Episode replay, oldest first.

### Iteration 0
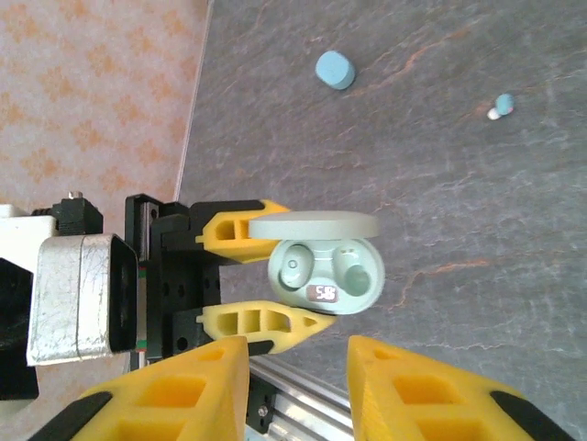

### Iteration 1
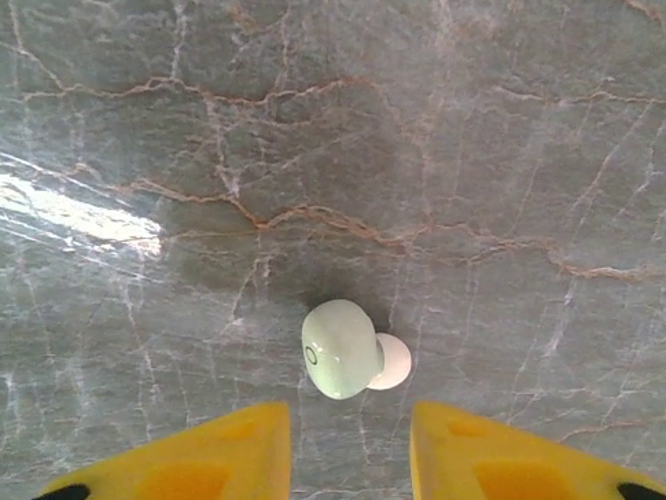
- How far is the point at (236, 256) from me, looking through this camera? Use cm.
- 10.7 centimetres
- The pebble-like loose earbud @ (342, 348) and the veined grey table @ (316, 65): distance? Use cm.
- 5.4 centimetres
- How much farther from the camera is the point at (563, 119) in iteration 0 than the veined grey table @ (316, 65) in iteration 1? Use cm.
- 25.4 centimetres
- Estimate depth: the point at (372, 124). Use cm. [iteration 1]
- 9.8 centimetres
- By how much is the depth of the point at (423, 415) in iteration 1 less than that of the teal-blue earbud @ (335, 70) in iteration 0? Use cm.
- 40.5 centimetres
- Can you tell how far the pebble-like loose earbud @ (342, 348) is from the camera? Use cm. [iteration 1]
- 10.9 centimetres
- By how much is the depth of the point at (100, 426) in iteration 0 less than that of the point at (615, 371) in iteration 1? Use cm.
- 8.9 centimetres
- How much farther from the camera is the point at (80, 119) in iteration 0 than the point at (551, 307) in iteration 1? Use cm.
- 52.3 centimetres
